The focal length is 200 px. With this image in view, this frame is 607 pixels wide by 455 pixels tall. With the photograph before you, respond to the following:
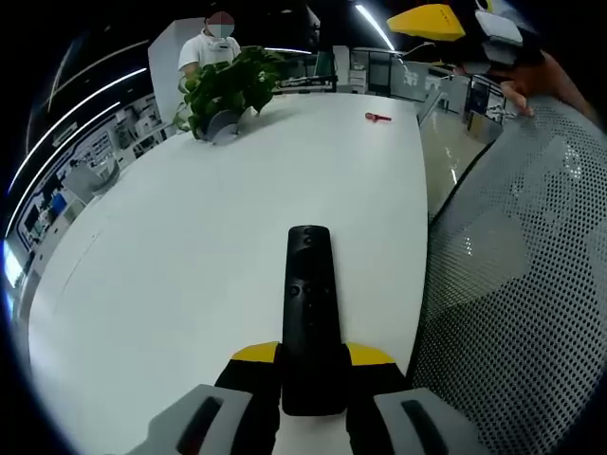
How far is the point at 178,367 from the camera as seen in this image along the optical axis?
0.353ft

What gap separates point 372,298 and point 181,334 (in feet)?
0.521

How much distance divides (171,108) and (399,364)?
337.8cm

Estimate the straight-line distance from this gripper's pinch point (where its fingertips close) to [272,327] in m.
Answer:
0.031

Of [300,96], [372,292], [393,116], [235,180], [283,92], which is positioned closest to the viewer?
[372,292]

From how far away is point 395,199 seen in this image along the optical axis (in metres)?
0.225

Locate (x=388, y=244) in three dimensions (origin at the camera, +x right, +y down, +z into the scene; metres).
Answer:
(0.069, 0.001, 0.178)

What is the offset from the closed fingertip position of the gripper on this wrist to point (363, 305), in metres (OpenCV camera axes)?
(0.039, -0.005, 0.015)

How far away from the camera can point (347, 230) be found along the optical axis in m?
0.193

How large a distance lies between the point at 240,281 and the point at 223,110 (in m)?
0.516

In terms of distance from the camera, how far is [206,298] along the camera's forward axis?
0.151 m

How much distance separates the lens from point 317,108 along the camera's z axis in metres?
0.652

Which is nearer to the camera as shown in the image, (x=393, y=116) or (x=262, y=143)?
(x=262, y=143)

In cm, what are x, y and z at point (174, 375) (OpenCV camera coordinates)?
(-10.9, 10.4, 10.2)

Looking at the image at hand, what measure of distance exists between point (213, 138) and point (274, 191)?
1.130 ft

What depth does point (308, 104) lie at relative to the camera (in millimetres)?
729

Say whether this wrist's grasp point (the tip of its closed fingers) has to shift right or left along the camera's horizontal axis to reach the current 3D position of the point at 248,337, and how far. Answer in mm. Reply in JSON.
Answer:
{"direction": "left", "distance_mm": 45}

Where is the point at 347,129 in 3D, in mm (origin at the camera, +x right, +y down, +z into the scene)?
(81, -276, 424)

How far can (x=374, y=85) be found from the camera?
433.3cm

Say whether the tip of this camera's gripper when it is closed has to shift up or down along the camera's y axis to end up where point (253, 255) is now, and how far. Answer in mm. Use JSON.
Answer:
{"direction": "up", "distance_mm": 39}

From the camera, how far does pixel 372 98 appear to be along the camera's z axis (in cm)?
92.5

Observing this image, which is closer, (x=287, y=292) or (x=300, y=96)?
(x=287, y=292)

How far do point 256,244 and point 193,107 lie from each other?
53.8 centimetres

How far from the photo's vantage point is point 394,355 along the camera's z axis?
11.0 cm

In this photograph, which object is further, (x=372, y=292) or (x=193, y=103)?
(x=193, y=103)

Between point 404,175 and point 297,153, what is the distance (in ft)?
0.618

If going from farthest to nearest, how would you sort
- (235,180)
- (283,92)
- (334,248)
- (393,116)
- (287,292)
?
(283,92) > (393,116) > (235,180) > (334,248) > (287,292)
